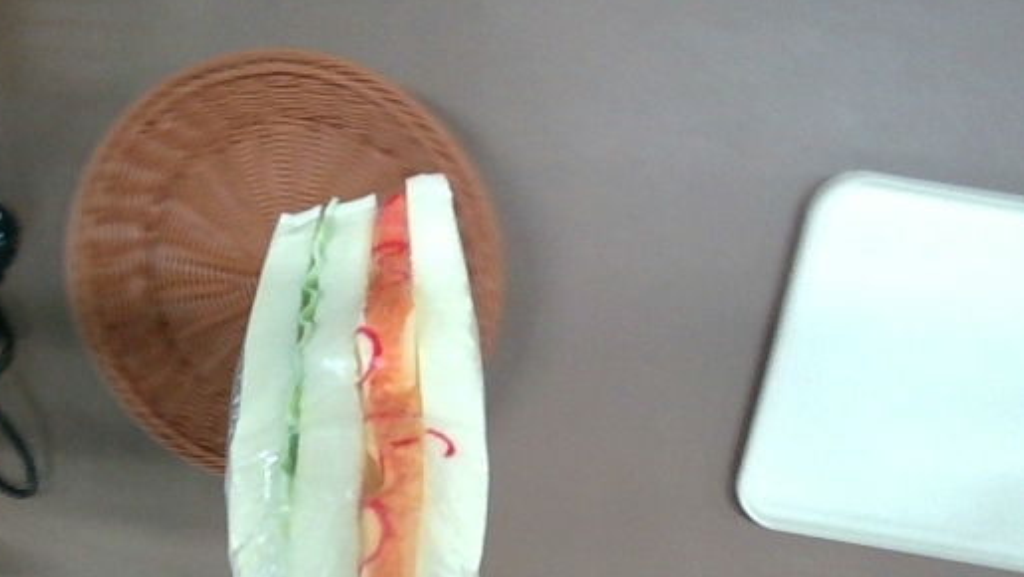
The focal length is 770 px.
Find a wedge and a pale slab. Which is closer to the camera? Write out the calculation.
Wedge: pixel (358, 476), depth ≈ 13.6 cm
Pale slab: pixel (945, 377), depth ≈ 56.1 cm
Comparison: 13.6 < 56.1
Answer: wedge
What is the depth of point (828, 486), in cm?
58.6
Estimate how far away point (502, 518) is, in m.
0.611
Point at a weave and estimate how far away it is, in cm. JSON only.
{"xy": [191, 257], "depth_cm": 56.1}
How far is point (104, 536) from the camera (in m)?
0.635
